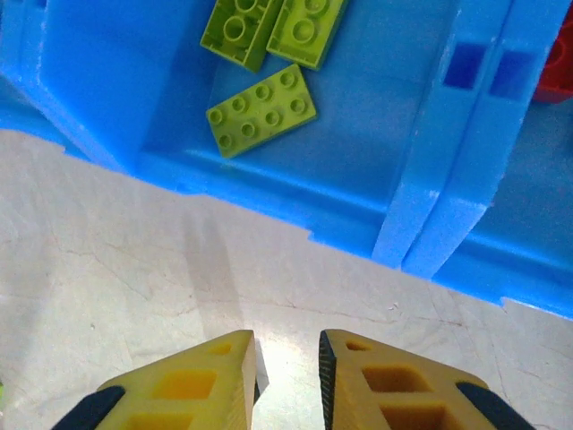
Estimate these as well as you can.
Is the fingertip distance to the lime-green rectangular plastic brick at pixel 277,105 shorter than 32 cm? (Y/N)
Y

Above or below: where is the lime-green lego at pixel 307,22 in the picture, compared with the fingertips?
above

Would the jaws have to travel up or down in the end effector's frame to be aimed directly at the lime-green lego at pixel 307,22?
up

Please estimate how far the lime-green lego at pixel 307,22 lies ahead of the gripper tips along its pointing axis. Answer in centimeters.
15.1 cm

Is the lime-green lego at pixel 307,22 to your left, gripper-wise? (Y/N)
N

